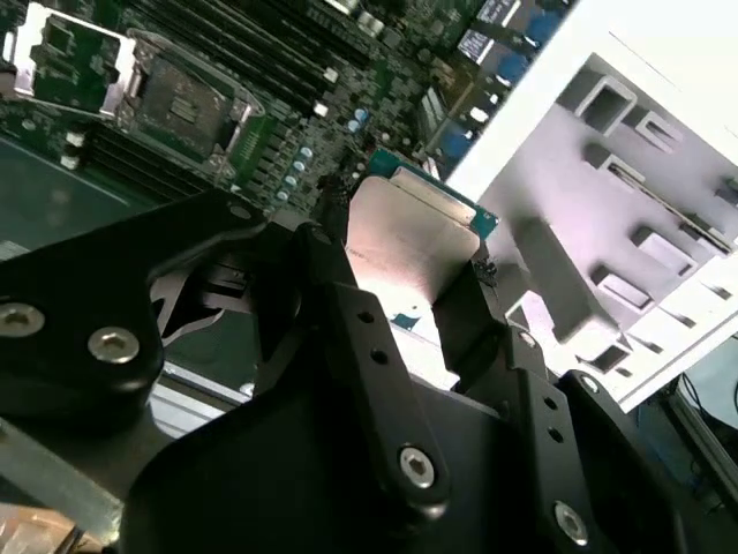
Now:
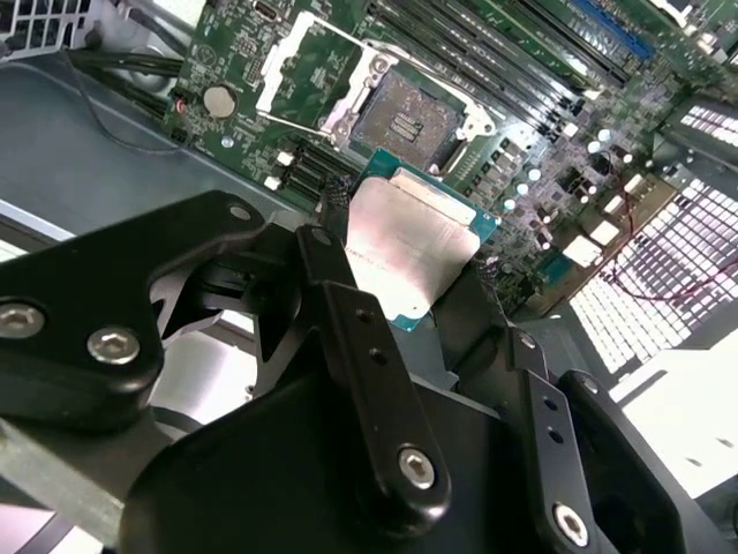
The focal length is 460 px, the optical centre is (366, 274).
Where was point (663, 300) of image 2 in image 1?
hidden
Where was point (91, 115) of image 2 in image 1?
out of view
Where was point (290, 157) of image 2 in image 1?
[79, 138]
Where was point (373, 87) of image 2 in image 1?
[145, 73]
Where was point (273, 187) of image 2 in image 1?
[71, 167]
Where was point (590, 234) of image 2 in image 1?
hidden
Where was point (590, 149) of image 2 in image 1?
[351, 127]
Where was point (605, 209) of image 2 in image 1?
hidden
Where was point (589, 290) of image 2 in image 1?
hidden
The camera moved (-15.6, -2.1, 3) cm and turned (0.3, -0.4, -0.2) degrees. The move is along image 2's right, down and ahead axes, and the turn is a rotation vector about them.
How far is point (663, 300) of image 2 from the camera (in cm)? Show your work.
Match in image 1: hidden, so can't triangulate
Depth by eye ~ 25.7 cm
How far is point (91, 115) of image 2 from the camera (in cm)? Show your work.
Match in image 1: out of view, so can't triangulate
Depth by eye ~ 28.1 cm
